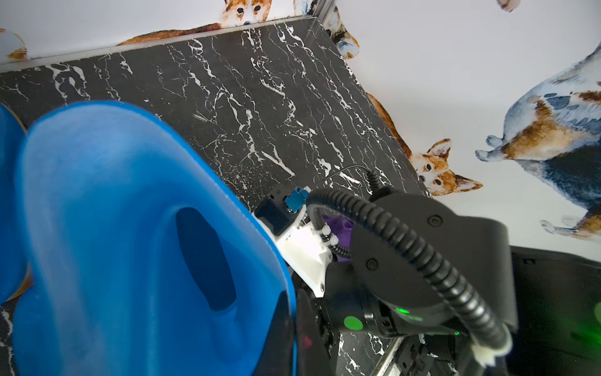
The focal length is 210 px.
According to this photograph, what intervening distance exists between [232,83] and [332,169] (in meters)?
0.27

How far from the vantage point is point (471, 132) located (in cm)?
49.5

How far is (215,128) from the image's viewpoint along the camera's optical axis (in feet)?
1.30

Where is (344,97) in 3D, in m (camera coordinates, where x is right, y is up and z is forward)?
(0.136, 0.216, 0.560)

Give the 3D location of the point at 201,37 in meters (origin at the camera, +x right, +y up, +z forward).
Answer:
(-0.193, 0.286, 0.439)

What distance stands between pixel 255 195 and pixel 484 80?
1.723ft

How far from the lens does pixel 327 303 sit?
0.18 metres

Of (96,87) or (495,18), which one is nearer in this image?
(96,87)

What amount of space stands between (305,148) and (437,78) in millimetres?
356

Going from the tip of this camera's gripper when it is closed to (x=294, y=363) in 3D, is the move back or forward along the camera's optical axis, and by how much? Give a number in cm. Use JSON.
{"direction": "back", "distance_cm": 2.6}

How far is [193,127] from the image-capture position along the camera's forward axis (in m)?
0.38

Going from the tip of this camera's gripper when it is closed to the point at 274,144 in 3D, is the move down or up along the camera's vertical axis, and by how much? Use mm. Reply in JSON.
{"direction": "up", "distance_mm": 127}

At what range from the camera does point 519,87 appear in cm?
40.9

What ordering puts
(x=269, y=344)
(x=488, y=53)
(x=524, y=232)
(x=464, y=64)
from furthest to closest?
(x=524, y=232)
(x=464, y=64)
(x=488, y=53)
(x=269, y=344)

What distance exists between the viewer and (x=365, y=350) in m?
0.39

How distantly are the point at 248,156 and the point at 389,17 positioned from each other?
0.48 meters

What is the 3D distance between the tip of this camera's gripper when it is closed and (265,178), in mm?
323

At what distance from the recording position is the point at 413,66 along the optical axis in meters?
0.52

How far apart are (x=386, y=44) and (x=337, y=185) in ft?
1.25

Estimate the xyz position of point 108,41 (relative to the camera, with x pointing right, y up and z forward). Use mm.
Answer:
(-322, 232, 365)

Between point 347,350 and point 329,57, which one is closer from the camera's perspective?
point 347,350

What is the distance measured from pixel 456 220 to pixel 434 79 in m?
0.53

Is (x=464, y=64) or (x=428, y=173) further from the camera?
(x=428, y=173)

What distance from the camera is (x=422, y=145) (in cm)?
59.0

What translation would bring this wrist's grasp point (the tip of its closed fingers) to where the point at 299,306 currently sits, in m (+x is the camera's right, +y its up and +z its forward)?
(0.002, 0.004, -0.010)

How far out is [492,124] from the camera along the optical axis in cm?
46.2

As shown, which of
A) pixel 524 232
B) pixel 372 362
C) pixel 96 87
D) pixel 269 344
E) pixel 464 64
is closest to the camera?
pixel 269 344
